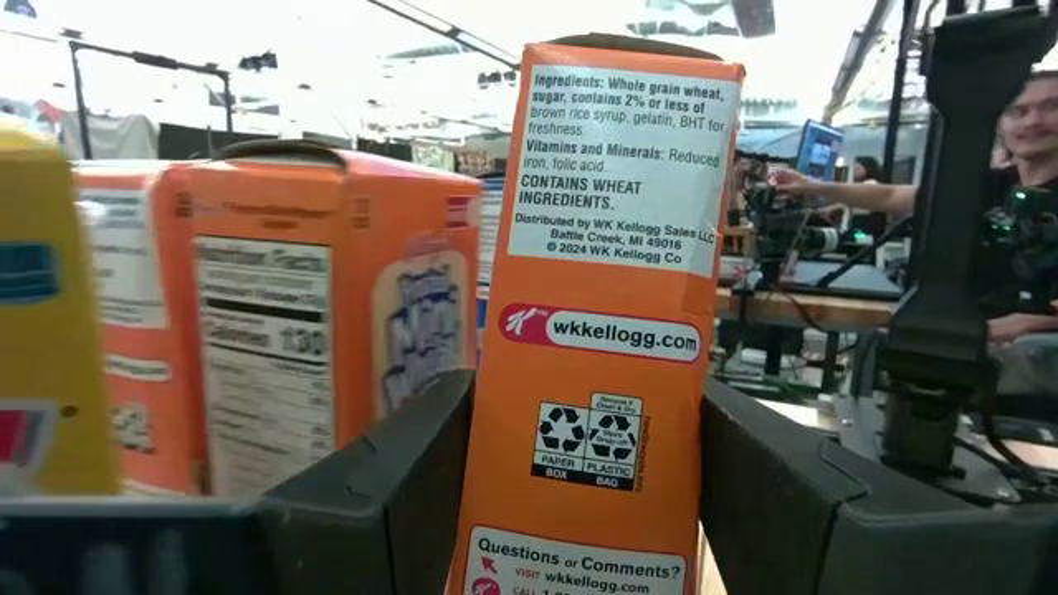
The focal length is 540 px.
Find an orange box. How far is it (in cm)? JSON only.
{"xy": [579, 519], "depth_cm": 9.0}
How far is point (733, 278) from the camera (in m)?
1.640
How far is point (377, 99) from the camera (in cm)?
496.0
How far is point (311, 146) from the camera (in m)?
0.117
